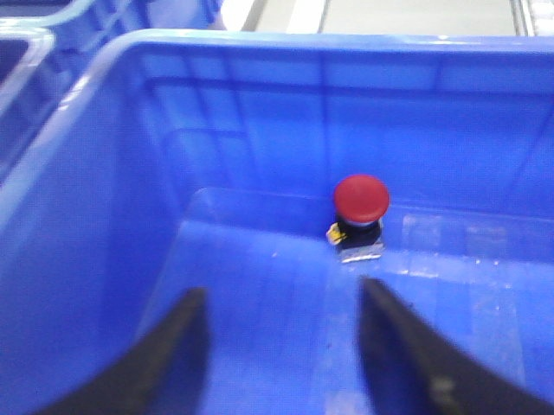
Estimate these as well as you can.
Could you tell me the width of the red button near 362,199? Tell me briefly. Something like 3.5 centimeters.
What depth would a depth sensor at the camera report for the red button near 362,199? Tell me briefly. Estimated at 27.6 centimeters.
